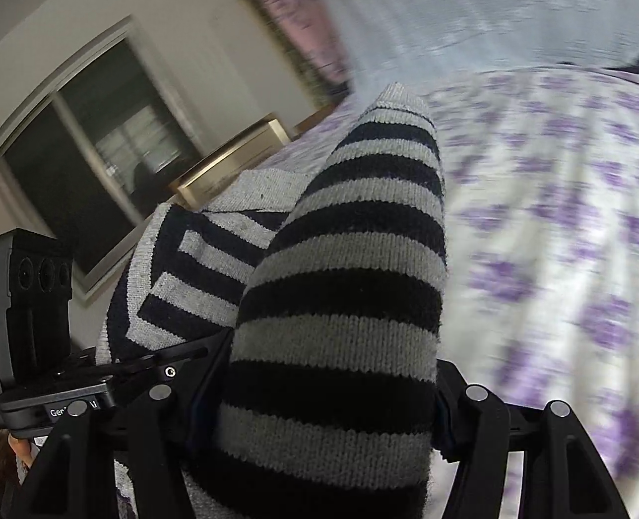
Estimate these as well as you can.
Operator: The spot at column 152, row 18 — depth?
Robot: Close to 104.5 cm.
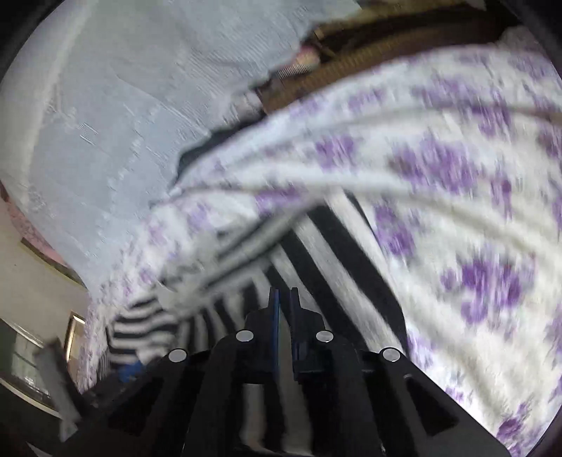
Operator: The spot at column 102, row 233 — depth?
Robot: Close to 63.9 cm.
